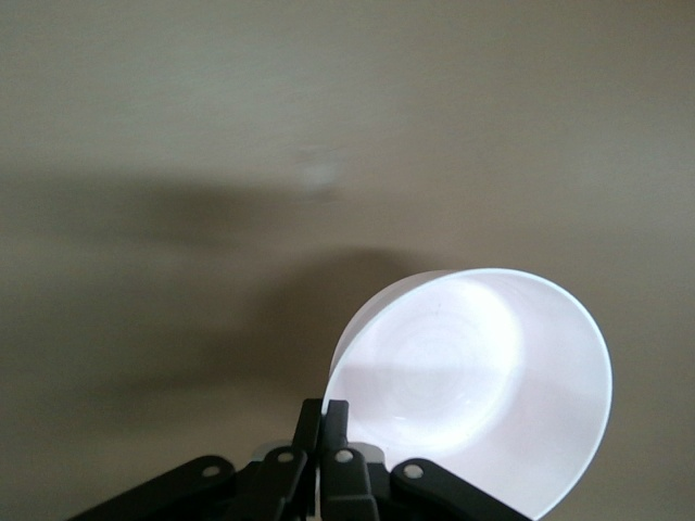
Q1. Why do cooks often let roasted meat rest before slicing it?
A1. Resting helps the meat hold on to more of its juices when it is cut.

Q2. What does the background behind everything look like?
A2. A plain, blurry beige-brown surface

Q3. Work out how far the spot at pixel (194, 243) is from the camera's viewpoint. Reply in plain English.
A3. I'd estimate 23 centimetres.

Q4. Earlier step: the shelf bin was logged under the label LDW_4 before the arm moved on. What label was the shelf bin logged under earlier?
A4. LDW_4

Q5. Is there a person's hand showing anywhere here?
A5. No, there's no hand in view.

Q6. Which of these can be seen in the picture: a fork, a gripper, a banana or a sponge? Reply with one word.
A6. Gripper

